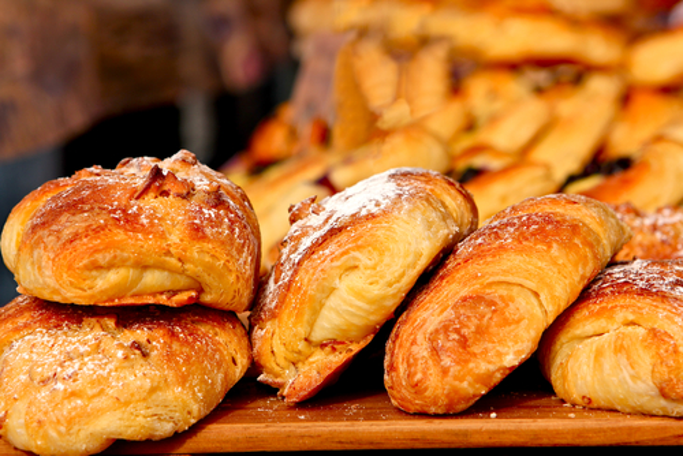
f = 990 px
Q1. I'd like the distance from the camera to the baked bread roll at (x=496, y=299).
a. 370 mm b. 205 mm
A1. a.

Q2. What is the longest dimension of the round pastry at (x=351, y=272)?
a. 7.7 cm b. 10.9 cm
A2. b.

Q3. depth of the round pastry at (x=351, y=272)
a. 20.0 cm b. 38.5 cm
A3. b.

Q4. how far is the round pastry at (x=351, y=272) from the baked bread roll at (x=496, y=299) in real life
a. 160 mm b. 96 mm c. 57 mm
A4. c.

